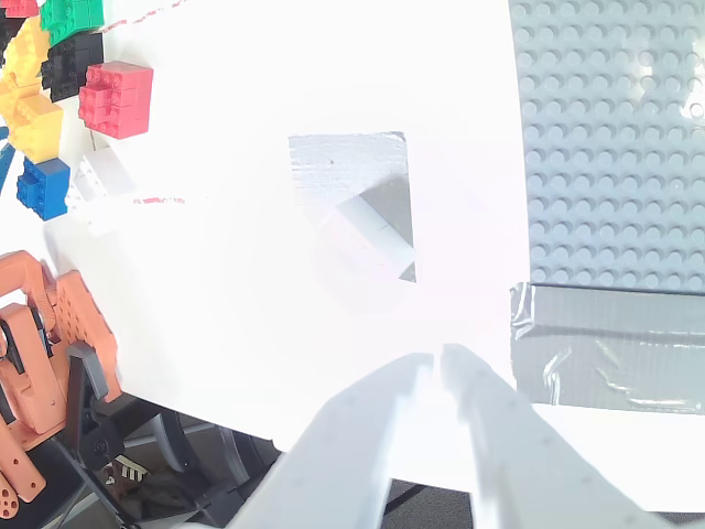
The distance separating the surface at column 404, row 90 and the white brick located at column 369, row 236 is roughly 2.1 inches.
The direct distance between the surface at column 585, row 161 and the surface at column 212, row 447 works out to 16.2 inches.
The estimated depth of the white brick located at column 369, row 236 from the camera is 8.5 inches.
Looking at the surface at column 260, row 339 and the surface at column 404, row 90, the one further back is the surface at column 260, row 339.
